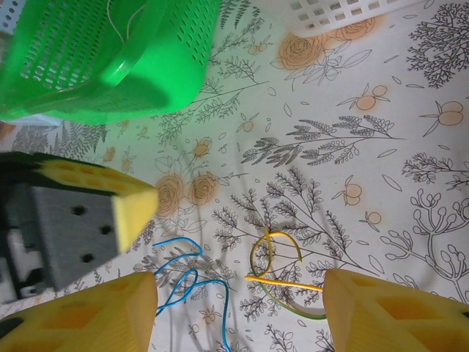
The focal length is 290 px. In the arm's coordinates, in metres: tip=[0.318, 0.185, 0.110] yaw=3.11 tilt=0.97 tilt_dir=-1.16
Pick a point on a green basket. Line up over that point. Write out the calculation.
Green basket: at (69, 69)
Where the gripper would land: (326, 288)
Gap right in the picture: about -0.279 m
Gap up in the picture: about 0.271 m
Picture right, in the arm's axes = (cos(yaw), sin(yaw)) = (cos(3.11), sin(3.11)) = (-1.000, 0.032)
Picture up, in the arm's axes = (-sin(yaw), cos(yaw)) = (-0.032, -1.000)
Move = gap right * picture right + gap up * picture up = -0.279 * (-1.000, 0.032) + 0.271 * (-0.032, -1.000) = (0.270, -0.280) m
New position = tip + move = (0.318, 0.185) + (0.270, -0.280) = (0.588, -0.095) m
Distance to move = sqrt(0.270^2 + (-0.280)^2) = 0.389 m
Lined up already (within 0.02 m)? 0.389 >= 0.02, so no
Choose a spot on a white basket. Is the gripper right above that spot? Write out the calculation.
White basket: at (306, 17)
Where the gripper would land: (326, 288)
Gap right in the picture: about 0.023 m (as if seen from straight overhead; perspective puts the point's pixel left of the landing spot)
Gap up in the picture: about 0.168 m
Picture right, in the arm's axes = (cos(yaw), sin(yaw)) = (cos(3.11), sin(3.11)) = (-1.000, 0.032)
Picture up, in the arm's axes = (-sin(yaw), cos(yaw)) = (-0.032, -1.000)
Move = gap right * picture right + gap up * picture up = 0.023 * (-1.000, 0.032) + 0.168 * (-0.032, -1.000) = (-0.028, -0.167) m
New position = tip + move = (0.318, 0.185) + (-0.028, -0.167) = (0.290, 0.018) m
Distance to move = sqrt((-0.028)^2 + (-0.167)^2) = 0.169 m
Lined up (within 0.02 m)? 0.169 >= 0.02, so no
